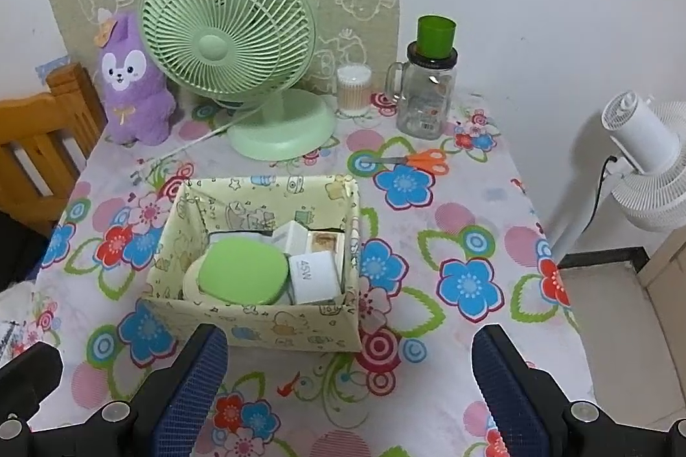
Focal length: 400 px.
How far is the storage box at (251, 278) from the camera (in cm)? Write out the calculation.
Actual span ≈ 17.5 cm
Endpoints: (251, 177), (252, 346)
Apparent span = √((252 − 251)² + (346 − 177)²) = 169 px
Distance = focal length × actual span ÷ apparent span = 400 × 17.5 ÷ 169 = 41.4 cm
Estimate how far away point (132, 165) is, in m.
0.577
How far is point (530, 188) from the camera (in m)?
0.919
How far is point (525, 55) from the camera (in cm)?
63.6
